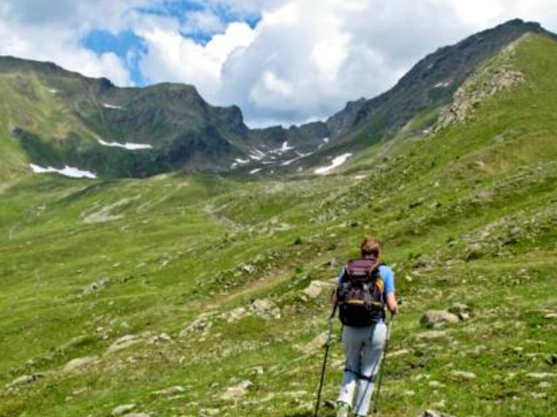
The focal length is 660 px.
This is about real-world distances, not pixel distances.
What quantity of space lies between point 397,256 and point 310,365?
20.1 metres

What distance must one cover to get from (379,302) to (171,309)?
34119 mm

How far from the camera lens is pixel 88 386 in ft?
109

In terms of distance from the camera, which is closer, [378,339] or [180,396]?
[378,339]

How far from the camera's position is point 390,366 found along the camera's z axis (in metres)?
22.7

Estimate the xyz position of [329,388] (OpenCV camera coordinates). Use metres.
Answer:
(1.67, 5.90, 21.67)

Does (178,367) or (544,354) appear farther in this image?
(178,367)

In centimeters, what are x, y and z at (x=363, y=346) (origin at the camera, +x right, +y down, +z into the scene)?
(214, 347, 1657)

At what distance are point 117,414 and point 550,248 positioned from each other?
2494 centimetres

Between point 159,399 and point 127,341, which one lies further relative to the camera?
point 127,341

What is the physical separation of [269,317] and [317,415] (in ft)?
62.4

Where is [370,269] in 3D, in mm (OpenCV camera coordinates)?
(2246, 1480, 16041)

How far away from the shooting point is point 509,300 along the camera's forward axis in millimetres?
28880

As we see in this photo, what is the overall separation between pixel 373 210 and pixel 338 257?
1591 centimetres

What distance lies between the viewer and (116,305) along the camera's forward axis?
206 ft

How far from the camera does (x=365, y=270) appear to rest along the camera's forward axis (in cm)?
1604

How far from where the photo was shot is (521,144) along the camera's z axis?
2815 inches

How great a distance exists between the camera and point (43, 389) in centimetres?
3462

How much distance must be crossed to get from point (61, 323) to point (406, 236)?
33536 mm

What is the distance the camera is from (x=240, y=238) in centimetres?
7889

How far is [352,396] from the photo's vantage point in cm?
1629

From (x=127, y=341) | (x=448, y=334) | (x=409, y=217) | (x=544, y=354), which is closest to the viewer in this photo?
(x=544, y=354)

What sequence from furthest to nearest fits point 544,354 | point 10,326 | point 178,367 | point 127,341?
point 10,326 → point 127,341 → point 178,367 → point 544,354
